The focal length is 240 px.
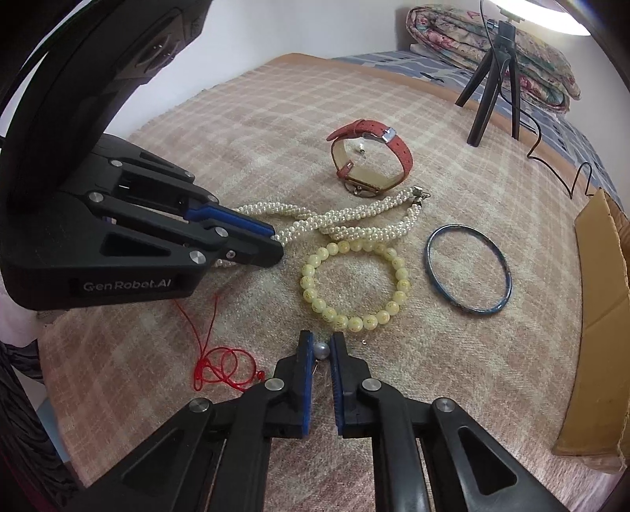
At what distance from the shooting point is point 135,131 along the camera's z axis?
303mm

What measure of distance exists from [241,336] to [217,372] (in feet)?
0.082

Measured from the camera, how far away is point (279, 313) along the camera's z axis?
0.436 feet

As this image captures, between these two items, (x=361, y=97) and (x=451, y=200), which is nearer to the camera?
(x=451, y=200)

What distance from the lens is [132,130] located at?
0.979 ft

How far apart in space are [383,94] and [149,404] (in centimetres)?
44.2

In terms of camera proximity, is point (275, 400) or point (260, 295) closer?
point (275, 400)

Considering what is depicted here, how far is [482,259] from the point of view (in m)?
0.141

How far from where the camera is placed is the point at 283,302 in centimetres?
13.6

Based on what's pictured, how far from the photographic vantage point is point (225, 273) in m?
0.147

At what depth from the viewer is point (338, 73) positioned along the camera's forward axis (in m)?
0.339

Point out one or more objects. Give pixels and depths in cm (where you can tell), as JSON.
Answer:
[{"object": "dark blue bangle", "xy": [468, 269]}, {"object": "coiled red cord", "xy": [224, 362]}, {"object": "cream beaded bracelet", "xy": [354, 283]}, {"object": "single grey pearl bead", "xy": [321, 350], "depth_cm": 11.7}, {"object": "necklace", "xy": [354, 225]}]

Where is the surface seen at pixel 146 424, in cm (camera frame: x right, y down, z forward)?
(-10.7, 9.5, 10.2)

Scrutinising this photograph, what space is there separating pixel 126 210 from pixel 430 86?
500 millimetres

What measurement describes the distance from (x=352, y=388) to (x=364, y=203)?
132 millimetres

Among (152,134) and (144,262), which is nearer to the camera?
(144,262)

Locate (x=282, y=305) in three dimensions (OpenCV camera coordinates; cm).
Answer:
(-1.9, 1.8, 13.5)

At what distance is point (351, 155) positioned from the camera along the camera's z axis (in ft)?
0.653
